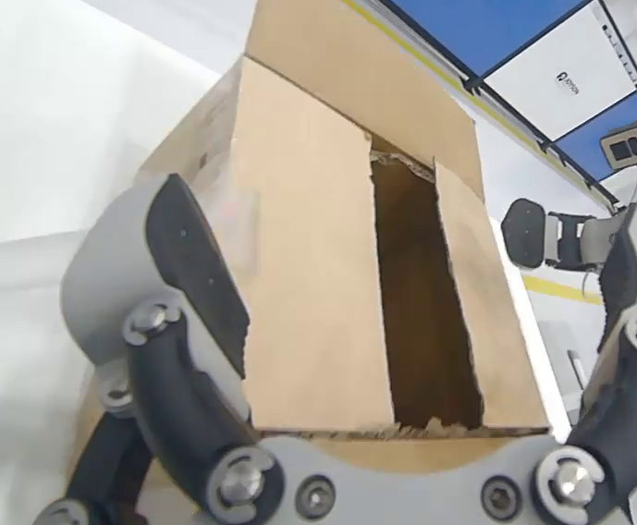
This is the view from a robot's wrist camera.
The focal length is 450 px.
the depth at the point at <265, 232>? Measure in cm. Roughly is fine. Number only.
25
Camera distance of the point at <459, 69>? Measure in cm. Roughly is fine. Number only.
301
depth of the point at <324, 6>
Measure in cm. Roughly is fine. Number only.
37
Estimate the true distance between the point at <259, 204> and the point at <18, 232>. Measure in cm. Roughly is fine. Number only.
19
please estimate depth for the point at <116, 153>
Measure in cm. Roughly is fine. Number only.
40
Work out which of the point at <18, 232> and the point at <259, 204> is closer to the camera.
point at <259, 204>
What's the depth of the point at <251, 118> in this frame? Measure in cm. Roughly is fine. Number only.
27
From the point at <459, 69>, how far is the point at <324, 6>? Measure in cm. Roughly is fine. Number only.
308
